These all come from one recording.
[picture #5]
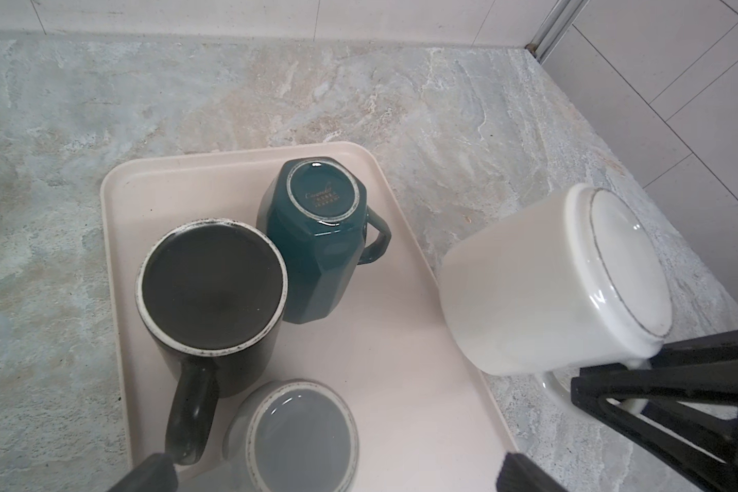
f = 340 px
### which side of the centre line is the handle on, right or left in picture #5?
left

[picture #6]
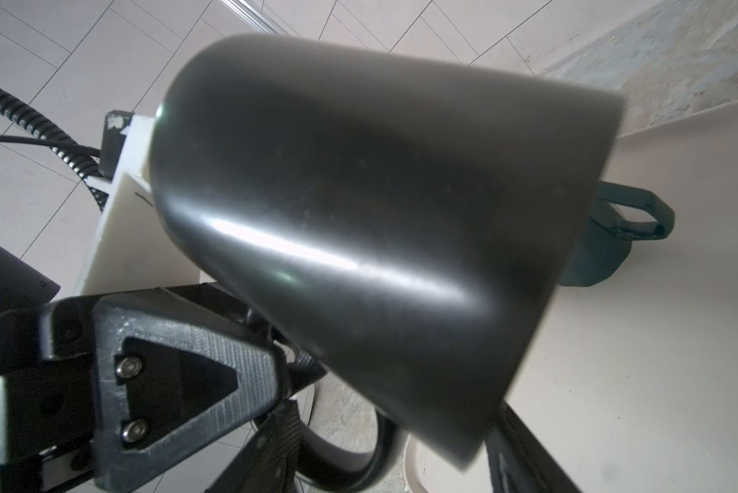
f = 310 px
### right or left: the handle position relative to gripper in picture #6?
right

